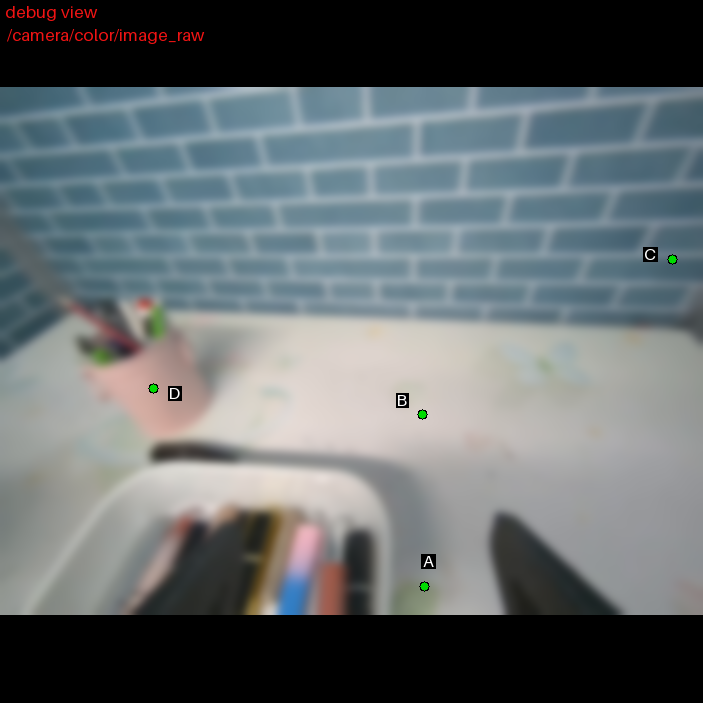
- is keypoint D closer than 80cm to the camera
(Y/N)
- Y.
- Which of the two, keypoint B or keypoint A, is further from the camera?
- Keypoint B.
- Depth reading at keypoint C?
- 37.8cm.
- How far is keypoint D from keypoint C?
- 66.8cm.
